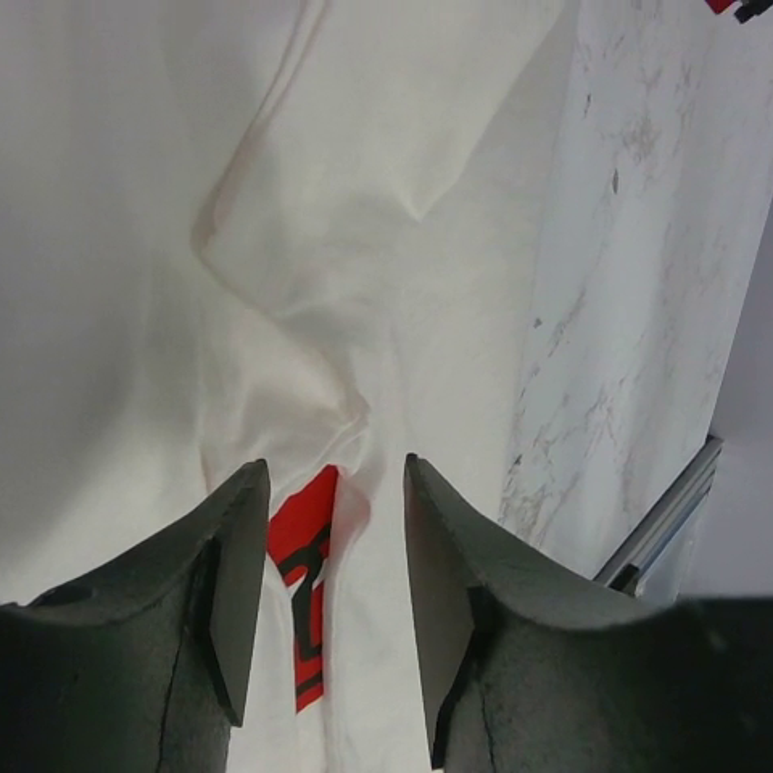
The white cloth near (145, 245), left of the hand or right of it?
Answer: Left.
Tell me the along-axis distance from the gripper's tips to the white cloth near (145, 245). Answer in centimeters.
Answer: Approx. 4.2 centimeters.
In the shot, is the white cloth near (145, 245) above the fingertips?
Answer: Yes.
